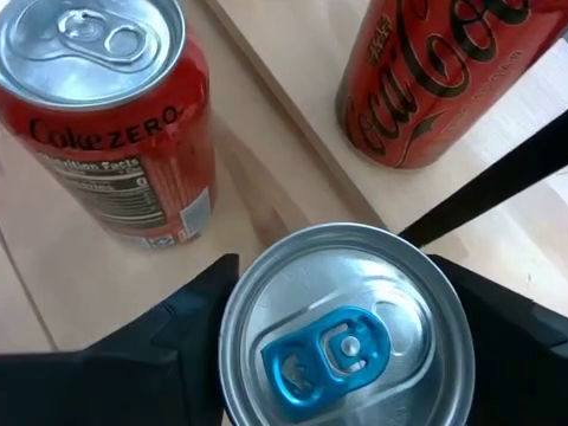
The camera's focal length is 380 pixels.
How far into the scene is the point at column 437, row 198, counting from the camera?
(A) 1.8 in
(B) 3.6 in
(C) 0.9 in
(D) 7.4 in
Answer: D
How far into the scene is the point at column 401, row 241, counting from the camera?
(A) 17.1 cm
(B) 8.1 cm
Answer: B
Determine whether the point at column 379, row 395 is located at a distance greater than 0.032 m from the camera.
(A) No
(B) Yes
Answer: B
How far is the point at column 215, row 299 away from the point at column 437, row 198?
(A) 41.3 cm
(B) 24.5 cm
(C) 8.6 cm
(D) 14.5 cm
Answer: D
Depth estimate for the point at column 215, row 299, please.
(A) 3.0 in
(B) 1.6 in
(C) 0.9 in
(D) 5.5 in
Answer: A
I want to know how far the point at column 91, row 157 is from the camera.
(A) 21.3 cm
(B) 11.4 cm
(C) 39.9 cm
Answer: B
